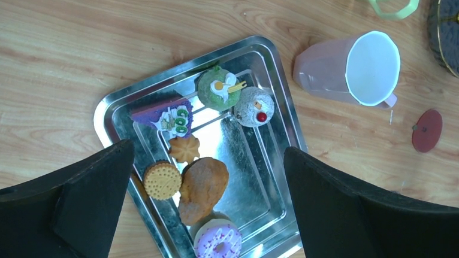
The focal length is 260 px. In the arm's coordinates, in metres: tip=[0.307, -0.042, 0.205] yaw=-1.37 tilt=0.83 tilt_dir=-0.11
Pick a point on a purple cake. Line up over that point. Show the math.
Purple cake: at (168, 117)
Going straight down, the gripper lands at: (166, 120)
Gap right in the image ~ 0.003 m
Gap up in the image ~ 0.004 m
Image right, in the arm's axes = (cos(yaw), sin(yaw)) = (cos(-1.37), sin(-1.37)) = (0.199, -0.980)
Image up, in the arm's axes = (-sin(yaw), cos(yaw)) = (0.980, 0.199)
Move = gap right * image right + gap up * image up = 0.003 * (0.199, -0.980) + 0.004 * (0.980, 0.199) = (0.005, -0.002) m
New position = tip + move = (0.307, -0.042) + (0.005, -0.002) = (0.312, -0.044) m
Distance to move = sqrt(0.005**2 + (-0.002)**2) = 0.005 m
Lined up before the move (within 0.02 m)? 0.005 < 0.02, so yes
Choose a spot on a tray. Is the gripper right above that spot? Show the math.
Tray: at (254, 202)
Going straight down, the gripper lands at: (166, 120)
Gap right in the image ~ 0.143 m
Gap up in the image ~ -0.134 m
Image right, in the arm's axes = (cos(yaw), sin(yaw)) = (cos(-1.37), sin(-1.37)) = (0.199, -0.980)
Image up, in the arm's axes = (-sin(yaw), cos(yaw)) = (0.980, 0.199)
Move = gap right * image right + gap up * image up = 0.143 * (0.199, -0.980) + (-0.134) * (0.980, 0.199) = (-0.103, -0.167) m
New position = tip + move = (0.307, -0.042) + (-0.103, -0.167) = (0.204, -0.209) m
Distance to move = sqrt((-0.103)**2 + (-0.167)**2) = 0.196 m
Lined up (within 0.02 m)? 0.196 >= 0.02, so no
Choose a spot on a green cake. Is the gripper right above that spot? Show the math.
Green cake: at (220, 102)
Going straight down, the gripper lands at: (166, 120)
Gap right in the image ~ 0.068 m
Gap up in the image ~ 0.021 m
Image right, in the arm's axes = (cos(yaw), sin(yaw)) = (cos(-1.37), sin(-1.37)) = (0.199, -0.980)
Image up, in the arm's axes = (-sin(yaw), cos(yaw)) = (0.980, 0.199)
Move = gap right * image right + gap up * image up = 0.068 * (0.199, -0.980) + 0.021 * (0.980, 0.199) = (0.034, -0.062) m
New position = tip + move = (0.307, -0.042) + (0.034, -0.062) = (0.341, -0.104) m
Distance to move = sqrt(0.034**2 + (-0.062)**2) = 0.071 m
Lined up (within 0.02 m)? 0.071 >= 0.02, so no
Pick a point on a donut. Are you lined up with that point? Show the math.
Donut: at (218, 238)
Going straight down, the gripper lands at: (166, 120)
Gap right in the image ~ 0.074 m
Gap up in the image ~ -0.164 m
Image right, in the arm's axes = (cos(yaw), sin(yaw)) = (cos(-1.37), sin(-1.37)) = (0.199, -0.980)
Image up, in the arm's axes = (-sin(yaw), cos(yaw)) = (0.980, 0.199)
Move = gap right * image right + gap up * image up = 0.074 * (0.199, -0.980) + (-0.164) * (0.980, 0.199) = (-0.146, -0.105) m
New position = tip + move = (0.307, -0.042) + (-0.146, -0.105) = (0.161, -0.147) m
Distance to move = sqrt((-0.146)**2 + (-0.105)**2) = 0.180 m
Lined up (within 0.02 m)? 0.180 >= 0.02, so no
